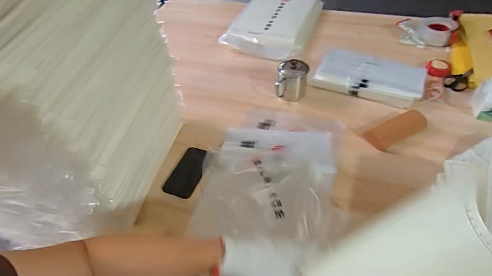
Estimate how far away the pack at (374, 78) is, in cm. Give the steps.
Endpoints: (318, 66), (424, 92)
Physical size ≈ 33.9 cm
Size in the image = √((424 - 318)² + (92 - 66)²) = 109 px
Focal length ≈ 300 px
Distance from the camera = focal length × physical size / size in the image = 300 × 33.9 / 109 = 93.3 cm
